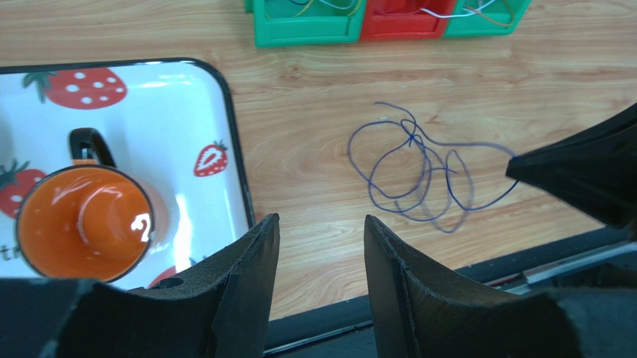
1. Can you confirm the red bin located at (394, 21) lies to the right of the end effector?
yes
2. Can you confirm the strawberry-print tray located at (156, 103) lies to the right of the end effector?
no
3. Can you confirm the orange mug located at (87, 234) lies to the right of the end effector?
no
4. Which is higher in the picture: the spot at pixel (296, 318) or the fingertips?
The fingertips are higher in the picture.
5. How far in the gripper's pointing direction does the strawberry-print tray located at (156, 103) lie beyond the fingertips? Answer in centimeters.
Something like 19.0 cm.
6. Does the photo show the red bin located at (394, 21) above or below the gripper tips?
In the photo, the red bin located at (394, 21) is above the gripper tips.
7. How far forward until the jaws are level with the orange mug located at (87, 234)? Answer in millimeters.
70 mm along the approach axis.
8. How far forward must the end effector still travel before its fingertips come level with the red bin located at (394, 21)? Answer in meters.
It's 0.304 m.
